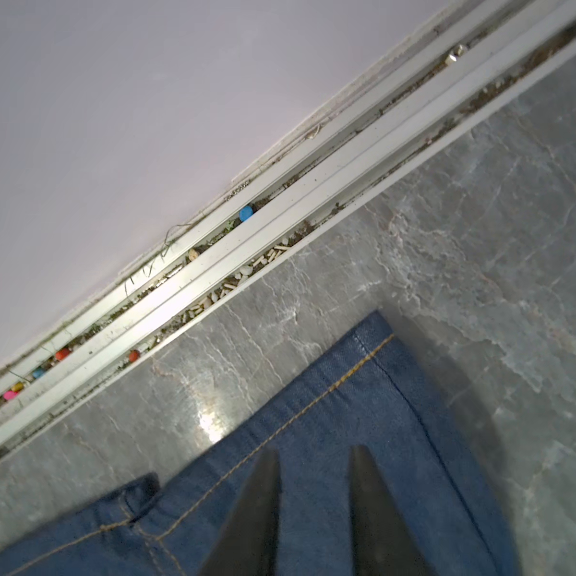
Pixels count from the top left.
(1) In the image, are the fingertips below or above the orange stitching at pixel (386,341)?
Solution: below
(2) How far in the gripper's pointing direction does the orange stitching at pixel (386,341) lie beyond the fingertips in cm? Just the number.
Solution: 6.5
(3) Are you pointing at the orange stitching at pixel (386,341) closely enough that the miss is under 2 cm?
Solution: no
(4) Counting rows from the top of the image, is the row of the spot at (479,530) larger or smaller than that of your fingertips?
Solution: larger
